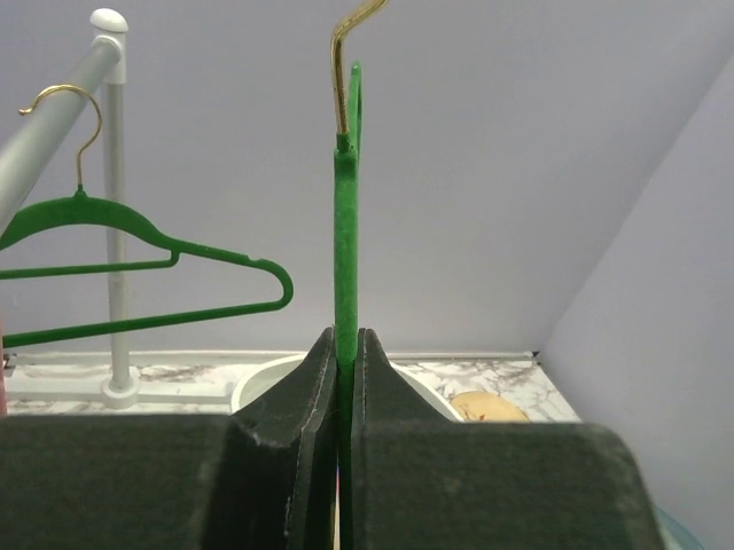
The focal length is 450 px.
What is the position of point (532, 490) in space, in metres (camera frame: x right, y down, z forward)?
(0.011, 0.014, 0.030)

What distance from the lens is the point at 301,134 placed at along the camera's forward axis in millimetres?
690

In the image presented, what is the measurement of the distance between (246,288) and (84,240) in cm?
26.7

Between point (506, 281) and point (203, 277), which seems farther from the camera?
point (506, 281)

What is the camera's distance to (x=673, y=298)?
898 millimetres

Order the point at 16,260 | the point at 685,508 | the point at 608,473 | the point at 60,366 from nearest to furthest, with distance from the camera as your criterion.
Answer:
1. the point at 608,473
2. the point at 16,260
3. the point at 60,366
4. the point at 685,508

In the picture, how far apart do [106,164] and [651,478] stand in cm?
110.8

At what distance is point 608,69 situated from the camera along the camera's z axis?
0.766 m

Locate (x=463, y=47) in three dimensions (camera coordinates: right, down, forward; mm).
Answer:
(143, -355, 679)

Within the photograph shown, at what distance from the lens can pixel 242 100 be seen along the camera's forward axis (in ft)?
2.093

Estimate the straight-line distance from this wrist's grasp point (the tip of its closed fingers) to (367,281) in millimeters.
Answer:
750

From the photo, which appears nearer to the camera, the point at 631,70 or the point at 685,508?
the point at 631,70

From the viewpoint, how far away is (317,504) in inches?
2.57

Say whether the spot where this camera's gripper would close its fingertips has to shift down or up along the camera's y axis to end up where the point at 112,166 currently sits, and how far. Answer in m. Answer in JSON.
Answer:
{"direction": "up", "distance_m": 0.148}

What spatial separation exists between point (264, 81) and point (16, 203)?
50.1 cm

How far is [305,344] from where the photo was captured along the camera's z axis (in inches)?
37.55

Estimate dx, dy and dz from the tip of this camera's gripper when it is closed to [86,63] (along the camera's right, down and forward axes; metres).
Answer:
(-0.223, -0.195, 0.211)

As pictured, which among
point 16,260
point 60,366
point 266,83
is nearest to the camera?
point 266,83

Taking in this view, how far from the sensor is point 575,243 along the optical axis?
100.1 centimetres

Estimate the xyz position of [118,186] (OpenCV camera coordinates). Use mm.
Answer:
(-296, -111, 524)

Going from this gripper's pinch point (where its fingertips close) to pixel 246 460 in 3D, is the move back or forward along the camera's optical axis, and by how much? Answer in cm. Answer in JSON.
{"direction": "back", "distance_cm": 10.8}

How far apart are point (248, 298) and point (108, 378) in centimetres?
26.4

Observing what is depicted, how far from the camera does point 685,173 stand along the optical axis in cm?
88.5

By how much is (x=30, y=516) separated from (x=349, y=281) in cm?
8.8

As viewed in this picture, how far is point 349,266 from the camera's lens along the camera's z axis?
114 millimetres

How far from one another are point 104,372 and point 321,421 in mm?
850

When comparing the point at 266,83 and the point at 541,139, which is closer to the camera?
the point at 266,83
